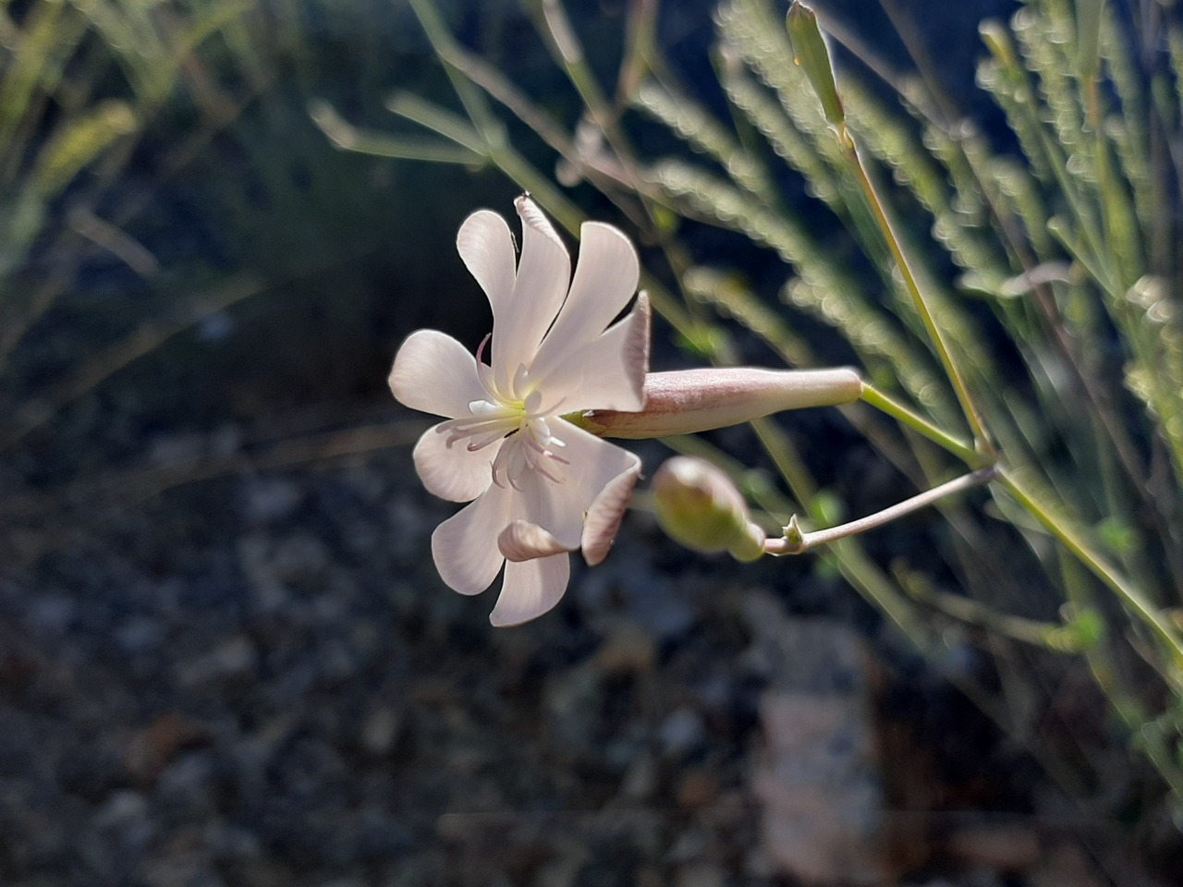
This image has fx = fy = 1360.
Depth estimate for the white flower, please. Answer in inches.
~3 inches

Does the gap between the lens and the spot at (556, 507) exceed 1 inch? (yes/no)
yes

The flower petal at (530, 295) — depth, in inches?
~3 inches

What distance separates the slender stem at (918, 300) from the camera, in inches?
~3 inches

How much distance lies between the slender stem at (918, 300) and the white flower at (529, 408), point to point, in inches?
~1 inch

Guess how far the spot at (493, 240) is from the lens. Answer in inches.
~3 inches

